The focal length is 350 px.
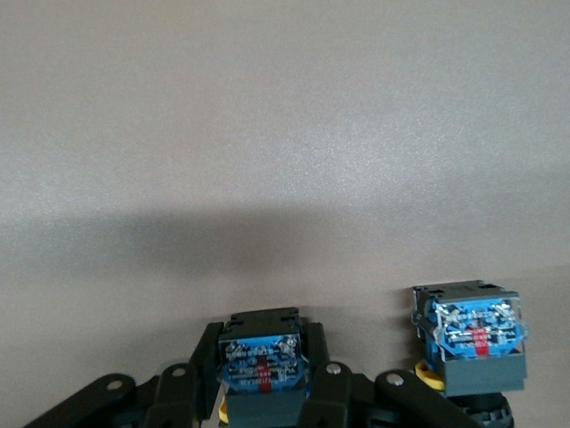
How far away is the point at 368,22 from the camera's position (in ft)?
0.507

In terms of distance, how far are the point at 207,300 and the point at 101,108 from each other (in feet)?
0.337

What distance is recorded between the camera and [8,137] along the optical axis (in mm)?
162

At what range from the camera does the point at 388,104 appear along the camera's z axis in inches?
6.16

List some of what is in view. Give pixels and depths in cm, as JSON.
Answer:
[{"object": "button", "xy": [263, 360], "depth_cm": 13.5}]

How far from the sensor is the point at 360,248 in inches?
6.31

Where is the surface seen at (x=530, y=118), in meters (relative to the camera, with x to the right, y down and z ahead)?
(0.111, -0.044, 0.155)

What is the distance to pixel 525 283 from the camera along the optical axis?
159mm

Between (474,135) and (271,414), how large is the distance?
14.8 centimetres

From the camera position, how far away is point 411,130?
6.17 inches

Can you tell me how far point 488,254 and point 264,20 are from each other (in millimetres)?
149

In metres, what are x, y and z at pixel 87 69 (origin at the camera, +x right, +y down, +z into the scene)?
(-0.093, -0.068, 0.159)

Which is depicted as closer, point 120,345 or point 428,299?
point 428,299

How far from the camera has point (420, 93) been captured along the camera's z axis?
0.511ft

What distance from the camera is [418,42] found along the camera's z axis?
6.09 inches

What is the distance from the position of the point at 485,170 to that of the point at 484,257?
0.131ft
